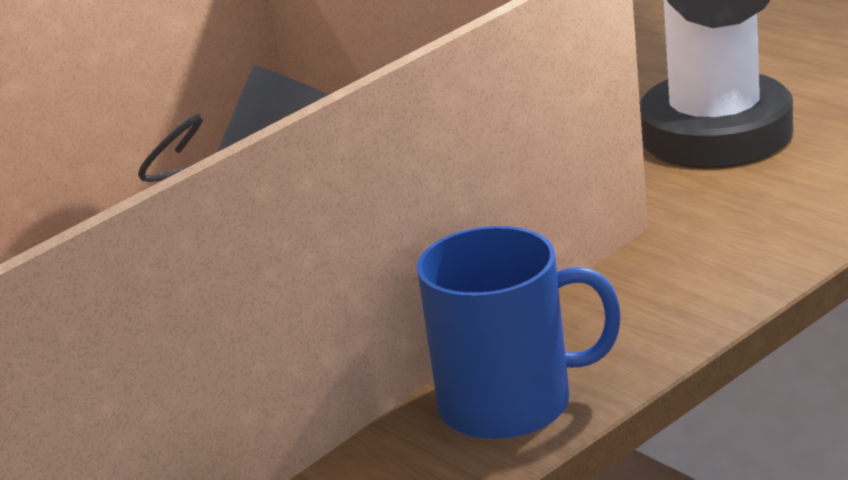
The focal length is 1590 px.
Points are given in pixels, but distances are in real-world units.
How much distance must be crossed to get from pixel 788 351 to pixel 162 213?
118.7 cm

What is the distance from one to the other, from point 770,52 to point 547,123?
459 millimetres

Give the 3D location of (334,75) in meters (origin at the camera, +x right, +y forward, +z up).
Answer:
(-0.077, 1.372, 0.142)

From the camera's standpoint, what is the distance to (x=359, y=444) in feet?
3.294

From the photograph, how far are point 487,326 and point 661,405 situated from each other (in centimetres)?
14.1

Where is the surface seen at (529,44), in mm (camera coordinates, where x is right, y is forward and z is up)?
(69, 1046, 128)

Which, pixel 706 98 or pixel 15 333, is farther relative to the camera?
pixel 706 98

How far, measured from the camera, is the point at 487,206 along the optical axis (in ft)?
3.463

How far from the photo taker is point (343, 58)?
1353mm

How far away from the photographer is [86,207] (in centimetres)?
130.2

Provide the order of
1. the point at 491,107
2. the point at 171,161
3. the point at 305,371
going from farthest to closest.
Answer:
1. the point at 171,161
2. the point at 491,107
3. the point at 305,371

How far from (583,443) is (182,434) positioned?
9.65 inches

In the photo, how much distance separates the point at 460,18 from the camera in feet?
4.041

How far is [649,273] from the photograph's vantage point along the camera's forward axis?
3.751ft

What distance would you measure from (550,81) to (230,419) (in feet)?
1.057

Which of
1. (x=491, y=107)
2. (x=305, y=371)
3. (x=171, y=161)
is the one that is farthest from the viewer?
(x=171, y=161)

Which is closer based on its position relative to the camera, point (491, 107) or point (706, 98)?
point (491, 107)

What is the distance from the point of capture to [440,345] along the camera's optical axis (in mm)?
976

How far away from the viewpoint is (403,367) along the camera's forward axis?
1.034 metres

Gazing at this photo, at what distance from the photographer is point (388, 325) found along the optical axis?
1.012 metres

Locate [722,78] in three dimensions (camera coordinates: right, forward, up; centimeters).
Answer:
(23.6, 126.2, 12.8)

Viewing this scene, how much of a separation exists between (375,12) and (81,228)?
0.526 m

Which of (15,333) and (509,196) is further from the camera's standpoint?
(509,196)
